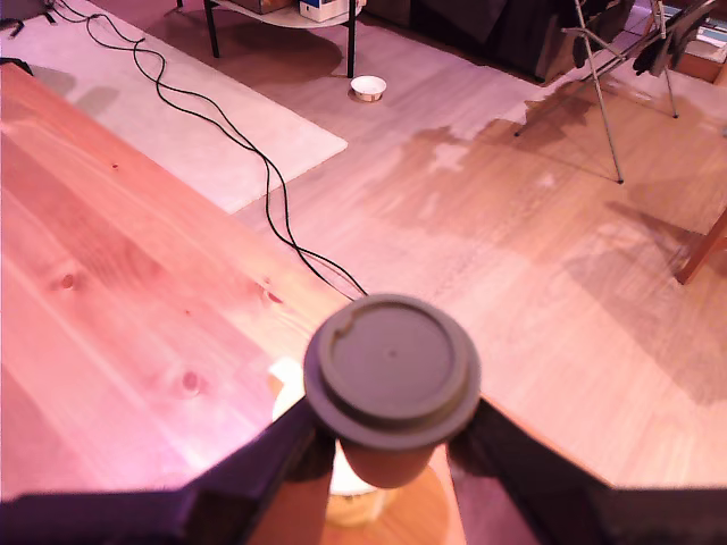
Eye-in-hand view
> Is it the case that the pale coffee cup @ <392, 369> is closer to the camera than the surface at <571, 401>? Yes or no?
Yes.
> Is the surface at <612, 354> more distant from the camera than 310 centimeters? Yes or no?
No.
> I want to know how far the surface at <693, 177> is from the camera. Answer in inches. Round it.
About 72 inches from the camera.
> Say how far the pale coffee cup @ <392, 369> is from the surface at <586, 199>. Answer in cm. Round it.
It comes to 179 centimeters.
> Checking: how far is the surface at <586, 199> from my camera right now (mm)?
About 1715 millimeters.
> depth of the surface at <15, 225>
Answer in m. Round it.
Estimated at 0.48 meters.
